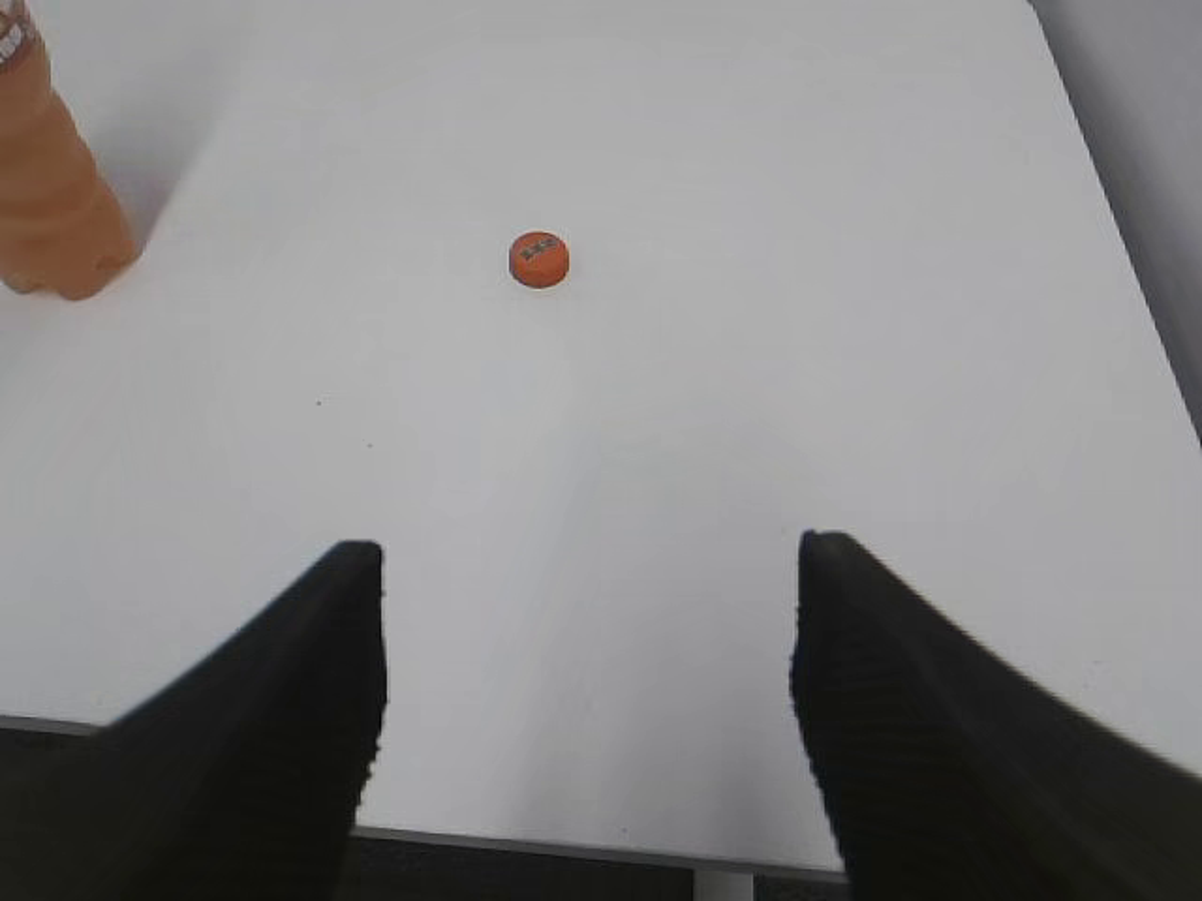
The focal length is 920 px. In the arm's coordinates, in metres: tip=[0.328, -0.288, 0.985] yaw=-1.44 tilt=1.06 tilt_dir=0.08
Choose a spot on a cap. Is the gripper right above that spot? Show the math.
Cap: at (539, 256)
Spot straight below the gripper: (531, 897)
Error right in the picture ≈ -0.004 m
Error up in the picture ≈ 0.278 m
Picture right, in the arm's axes = (cos(yaw), sin(yaw)) = (cos(-1.44), sin(-1.44)) = (0.130, -0.991)
Picture up, in the arm's axes = (-sin(yaw), cos(yaw)) = (0.991, 0.130)
Move = error right * picture right + error up * picture up = -0.004 * (0.130, -0.991) + 0.278 * (0.991, 0.130) = (0.275, 0.040) m
New position = tip + move = (0.328, -0.288) + (0.275, 0.040) = (0.603, -0.248) m
Distance to move = sqrt(0.275^2 + 0.040^2) = 0.278 m
Lined up (within 0.02 m)? 0.278 >= 0.02, so no
